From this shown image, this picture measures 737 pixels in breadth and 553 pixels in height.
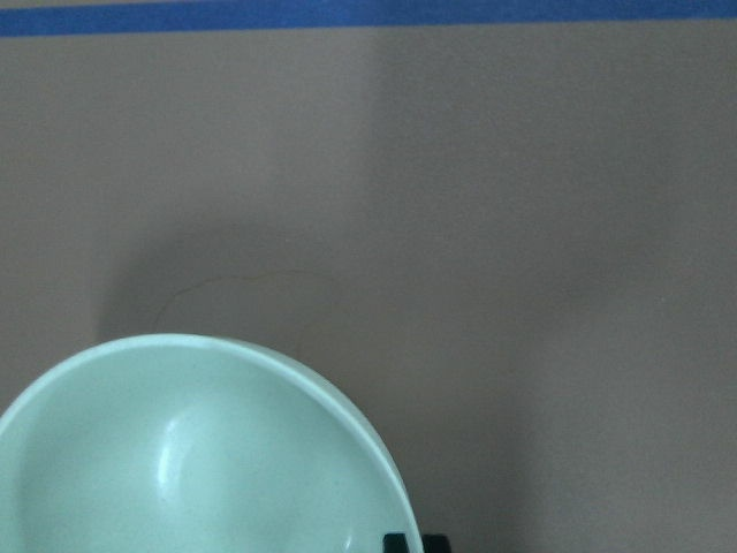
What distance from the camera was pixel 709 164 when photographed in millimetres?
167

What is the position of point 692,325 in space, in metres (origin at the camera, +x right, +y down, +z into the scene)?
(0.108, 0.017, 0.176)

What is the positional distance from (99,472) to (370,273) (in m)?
0.12

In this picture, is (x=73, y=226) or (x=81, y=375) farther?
(x=73, y=226)

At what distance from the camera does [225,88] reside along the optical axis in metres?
0.19

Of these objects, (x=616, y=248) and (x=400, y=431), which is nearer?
(x=616, y=248)

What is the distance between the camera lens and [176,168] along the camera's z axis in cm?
20.0

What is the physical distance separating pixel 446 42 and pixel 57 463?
7.52 inches

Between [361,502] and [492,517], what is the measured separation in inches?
2.09

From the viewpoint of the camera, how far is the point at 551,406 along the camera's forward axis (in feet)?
0.62

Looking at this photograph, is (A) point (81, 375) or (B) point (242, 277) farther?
(B) point (242, 277)

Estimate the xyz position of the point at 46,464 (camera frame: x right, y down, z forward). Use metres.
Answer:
(-0.107, 0.063, 0.176)

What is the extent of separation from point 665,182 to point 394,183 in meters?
0.09

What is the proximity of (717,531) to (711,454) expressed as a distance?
0.096 feet

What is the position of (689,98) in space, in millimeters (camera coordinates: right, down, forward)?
(100, -55, 165)

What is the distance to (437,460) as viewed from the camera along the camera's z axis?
200 mm

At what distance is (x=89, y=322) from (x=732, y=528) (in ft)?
0.83

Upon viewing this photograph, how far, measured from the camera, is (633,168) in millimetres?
172

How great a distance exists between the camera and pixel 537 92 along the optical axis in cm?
17.3

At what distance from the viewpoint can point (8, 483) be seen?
171 mm

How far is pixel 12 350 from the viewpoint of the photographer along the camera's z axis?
22.7 centimetres
